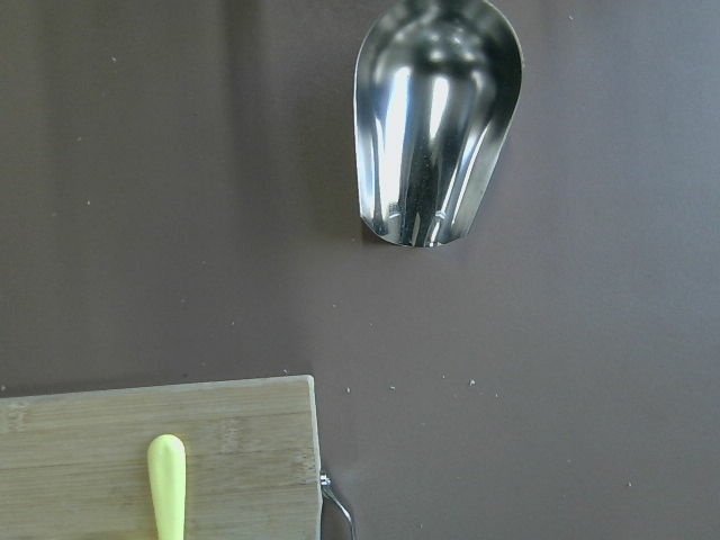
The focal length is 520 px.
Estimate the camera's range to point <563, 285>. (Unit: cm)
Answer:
Approximately 33.6 centimetres
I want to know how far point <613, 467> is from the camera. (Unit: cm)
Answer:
Approximately 33.4 centimetres
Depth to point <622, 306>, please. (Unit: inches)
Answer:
Approximately 13.2 inches
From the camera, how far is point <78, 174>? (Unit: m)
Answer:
Approximately 0.341 metres
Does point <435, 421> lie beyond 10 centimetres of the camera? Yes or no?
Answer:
Yes
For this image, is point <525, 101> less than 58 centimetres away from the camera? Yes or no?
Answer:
Yes
